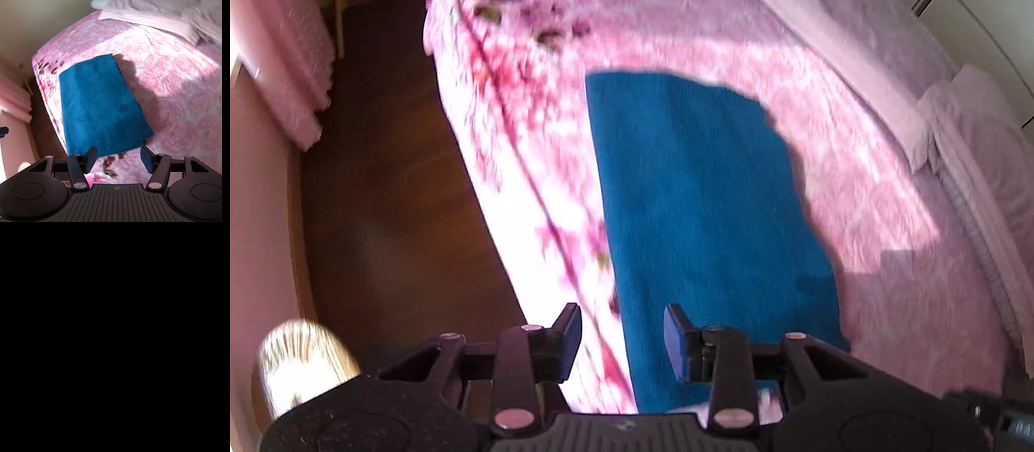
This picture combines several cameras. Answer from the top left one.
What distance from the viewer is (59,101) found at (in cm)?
58.0

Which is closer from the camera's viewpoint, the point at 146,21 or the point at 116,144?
the point at 116,144

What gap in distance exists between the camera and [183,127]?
0.370 m

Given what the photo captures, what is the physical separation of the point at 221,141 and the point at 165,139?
0.215 metres

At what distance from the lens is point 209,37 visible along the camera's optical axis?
1.430 ft

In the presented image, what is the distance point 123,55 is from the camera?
0.594m

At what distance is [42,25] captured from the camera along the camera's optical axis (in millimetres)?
1364

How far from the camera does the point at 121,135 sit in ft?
1.272

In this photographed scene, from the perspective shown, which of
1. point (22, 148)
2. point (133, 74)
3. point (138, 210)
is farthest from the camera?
point (22, 148)

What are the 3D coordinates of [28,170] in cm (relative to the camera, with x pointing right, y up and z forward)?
(-5.4, -3.7, 6.4)

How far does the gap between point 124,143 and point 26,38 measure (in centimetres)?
197.5

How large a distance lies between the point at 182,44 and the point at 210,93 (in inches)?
11.98

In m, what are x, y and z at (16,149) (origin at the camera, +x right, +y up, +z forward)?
(-0.878, -0.327, 0.902)

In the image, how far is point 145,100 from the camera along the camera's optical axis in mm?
455

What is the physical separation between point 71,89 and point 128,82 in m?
0.243

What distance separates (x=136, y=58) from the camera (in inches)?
22.23

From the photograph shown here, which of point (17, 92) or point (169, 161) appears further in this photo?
point (17, 92)

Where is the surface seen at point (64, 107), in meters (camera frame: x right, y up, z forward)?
(-0.191, 0.017, 0.504)

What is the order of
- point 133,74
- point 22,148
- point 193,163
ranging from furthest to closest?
point 22,148 > point 133,74 > point 193,163

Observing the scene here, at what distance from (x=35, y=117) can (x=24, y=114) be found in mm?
193

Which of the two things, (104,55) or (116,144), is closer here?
(116,144)

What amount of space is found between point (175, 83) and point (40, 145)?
133.3 cm

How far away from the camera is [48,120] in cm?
127.7
